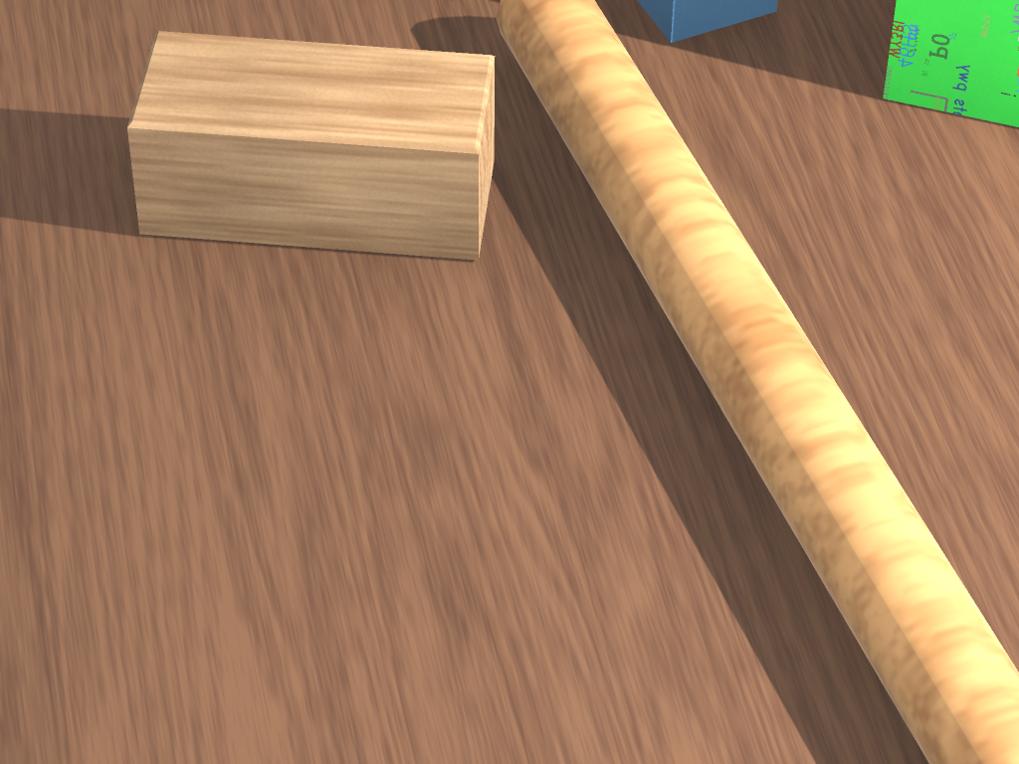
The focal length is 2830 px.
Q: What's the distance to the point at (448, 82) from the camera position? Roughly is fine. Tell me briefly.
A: Maybe 67 cm.
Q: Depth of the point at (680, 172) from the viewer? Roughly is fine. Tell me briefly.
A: Looks like 67 cm.
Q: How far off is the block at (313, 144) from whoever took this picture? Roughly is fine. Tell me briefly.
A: Depth: 66 cm.
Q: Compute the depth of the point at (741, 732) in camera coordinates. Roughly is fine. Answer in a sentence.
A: I'd estimate 59 cm.
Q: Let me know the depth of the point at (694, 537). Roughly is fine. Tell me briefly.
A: Close to 62 cm.
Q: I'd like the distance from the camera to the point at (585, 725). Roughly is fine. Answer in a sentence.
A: I'd say 59 cm.
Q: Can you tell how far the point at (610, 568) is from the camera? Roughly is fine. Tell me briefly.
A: Approximately 62 cm.
